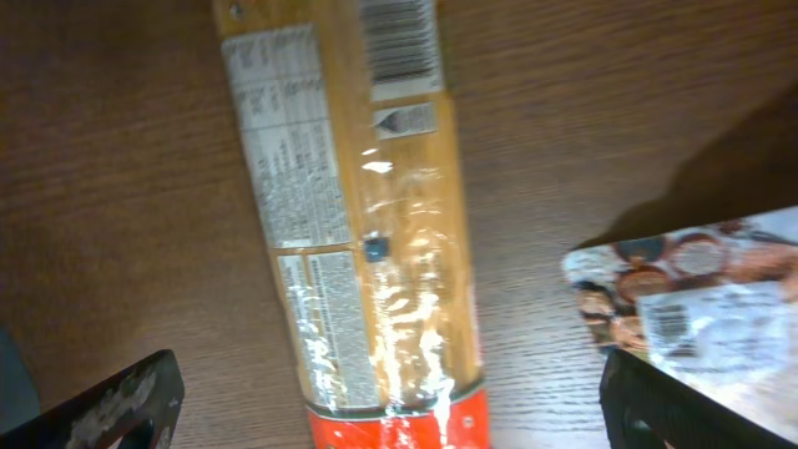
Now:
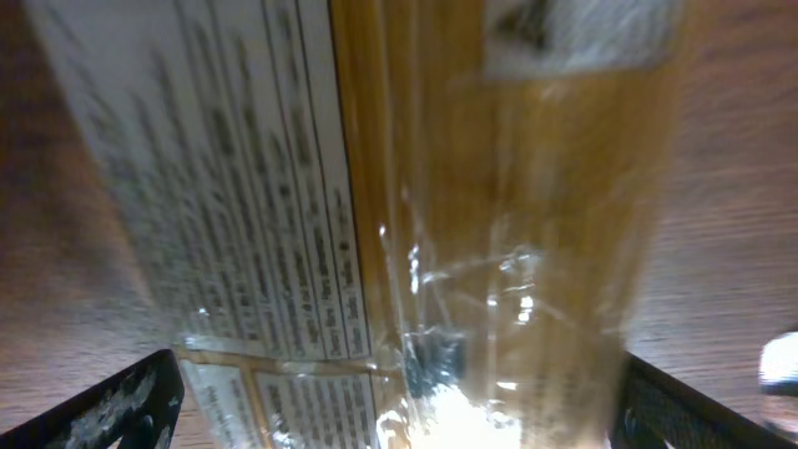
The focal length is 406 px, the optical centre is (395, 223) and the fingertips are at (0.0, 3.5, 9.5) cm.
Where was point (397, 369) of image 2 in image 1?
[362, 249]
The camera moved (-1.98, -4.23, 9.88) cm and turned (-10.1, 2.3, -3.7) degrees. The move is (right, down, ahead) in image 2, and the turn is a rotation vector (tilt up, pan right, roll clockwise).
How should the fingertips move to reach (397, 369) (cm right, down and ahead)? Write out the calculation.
In image 1: (362, 249)
Lens distortion: small
Corrected for the turn = (362, 249) rotated by (10.1, -2.3, 3.7) degrees = (346, 174)
Parallax in y = 174 − 369 = -195 px
Pixels from centre = 174 − 223 = -49 px
Depth = (focal length × move down − pixels from centre × move ahead) ÷ parallax = (406 × (-4.23) − (-49) × 9.88) ÷ (-195) = (-1717.38 − (-484.12)) ÷ (-195) = -1233.26 ÷ (-195) = 6.3 cm
Right of the camera = (x − centre x) × depth ÷ focal length = (397 − 395) × 6.3 ÷ 406 = 0.0 cm
Down from the camera = (y − centre y) × depth ÷ focal length = (369 − 223) × 6.3 ÷ 406 = 2.3 cm
Offset = (right, down, depth) − fingertips = (0.0, 2.3, 6.3) − (0.0, 3.5, 9.5) = (0.0, -1.2, -3.2) cm
Would the fingertips close on that exact spot? no
